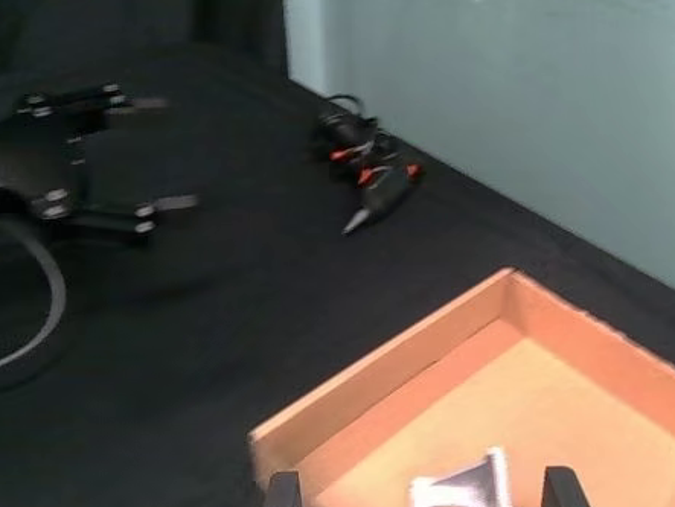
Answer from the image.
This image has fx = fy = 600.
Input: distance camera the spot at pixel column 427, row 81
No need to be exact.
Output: 93 centimetres
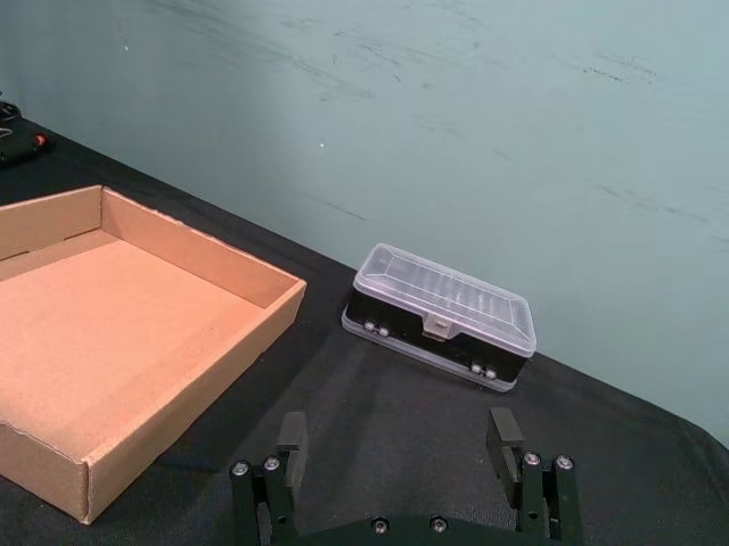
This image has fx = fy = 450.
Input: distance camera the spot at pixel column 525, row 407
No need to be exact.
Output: 37 centimetres
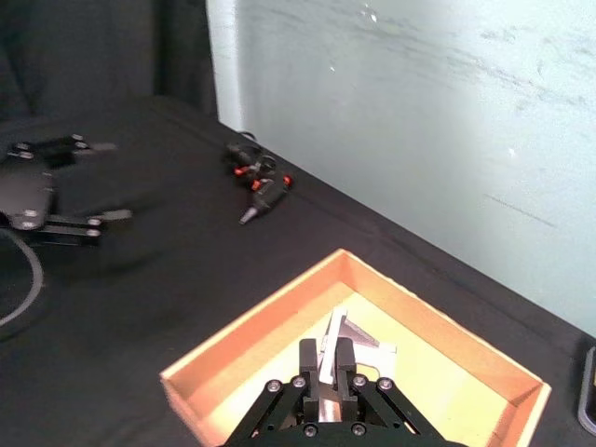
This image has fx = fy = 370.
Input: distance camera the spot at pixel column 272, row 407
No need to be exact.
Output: 13 centimetres
